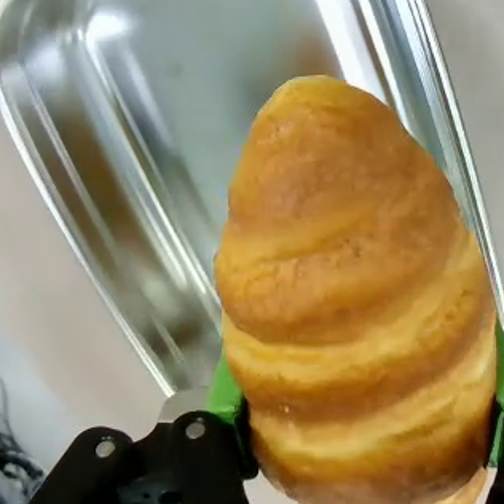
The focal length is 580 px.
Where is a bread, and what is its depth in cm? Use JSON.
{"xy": [350, 270], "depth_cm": 9.2}
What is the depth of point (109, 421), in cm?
28.4
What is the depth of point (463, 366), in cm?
9.7
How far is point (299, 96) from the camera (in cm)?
9.8
